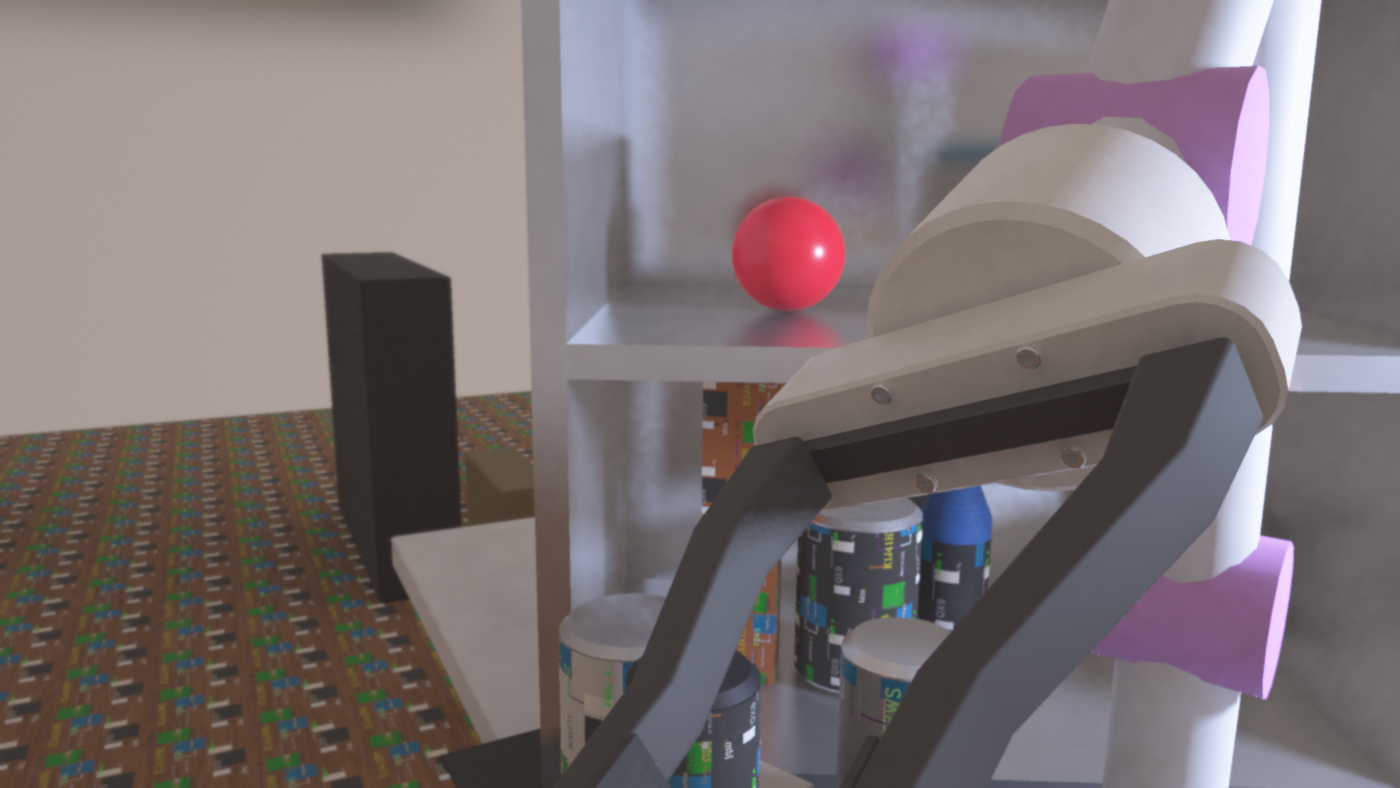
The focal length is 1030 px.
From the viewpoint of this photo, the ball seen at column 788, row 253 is 23 inches away.
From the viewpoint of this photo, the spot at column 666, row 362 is 19 inches away.
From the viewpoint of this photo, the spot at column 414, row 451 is 102 inches away.
